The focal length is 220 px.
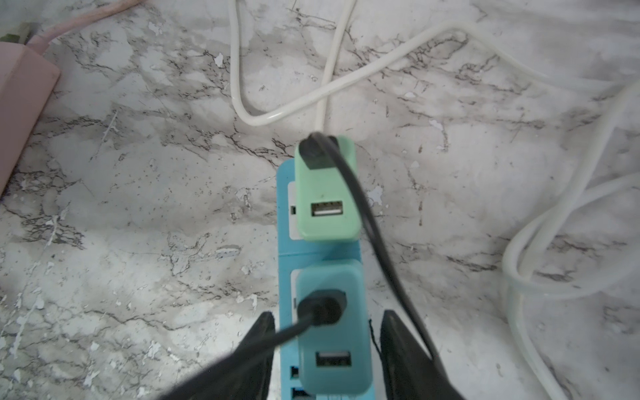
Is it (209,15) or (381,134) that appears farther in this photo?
(209,15)

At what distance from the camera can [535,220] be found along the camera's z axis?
14.3cm

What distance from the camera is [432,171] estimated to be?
16.0 centimetres

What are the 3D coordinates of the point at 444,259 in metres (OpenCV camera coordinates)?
(0.082, 0.038, 0.149)

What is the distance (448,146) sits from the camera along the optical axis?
16.2 cm

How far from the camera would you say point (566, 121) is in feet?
0.512

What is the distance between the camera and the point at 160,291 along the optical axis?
16.7cm

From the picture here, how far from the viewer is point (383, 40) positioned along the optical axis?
18.6cm

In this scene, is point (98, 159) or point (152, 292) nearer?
point (152, 292)

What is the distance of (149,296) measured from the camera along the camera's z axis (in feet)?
0.548

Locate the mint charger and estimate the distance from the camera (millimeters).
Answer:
(326, 194), 87 millimeters

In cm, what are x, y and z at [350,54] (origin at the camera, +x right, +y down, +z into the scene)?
(2.5, -11.3, 18.7)

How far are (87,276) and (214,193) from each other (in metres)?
0.117

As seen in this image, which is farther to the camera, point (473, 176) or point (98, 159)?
point (98, 159)

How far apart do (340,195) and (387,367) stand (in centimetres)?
6.3

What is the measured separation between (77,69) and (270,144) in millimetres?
218

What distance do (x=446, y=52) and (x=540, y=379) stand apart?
0.212 metres

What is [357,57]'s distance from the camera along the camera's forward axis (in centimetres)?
18.6
